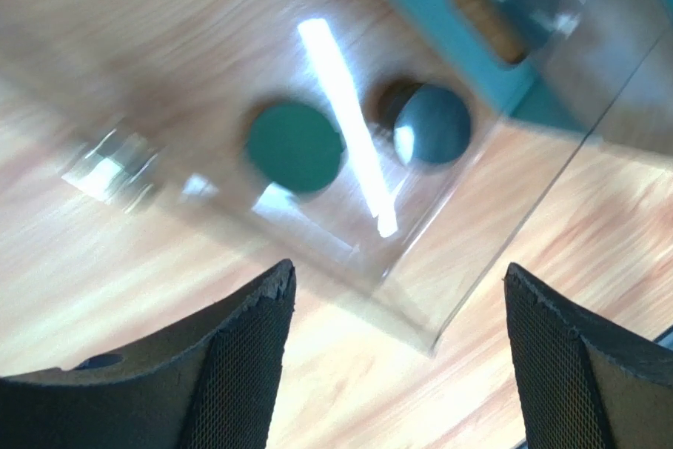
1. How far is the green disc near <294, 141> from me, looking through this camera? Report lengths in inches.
9.6 in
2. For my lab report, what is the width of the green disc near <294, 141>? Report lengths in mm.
50 mm
